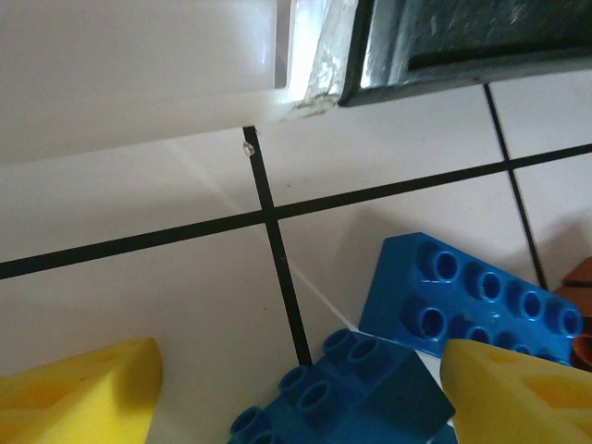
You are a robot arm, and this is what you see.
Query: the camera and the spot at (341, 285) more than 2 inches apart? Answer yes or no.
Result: Yes
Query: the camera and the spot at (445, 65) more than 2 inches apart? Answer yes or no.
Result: Yes
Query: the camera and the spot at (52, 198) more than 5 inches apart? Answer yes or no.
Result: No
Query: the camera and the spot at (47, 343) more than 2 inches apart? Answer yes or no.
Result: Yes
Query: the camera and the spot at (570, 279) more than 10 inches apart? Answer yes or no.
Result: No
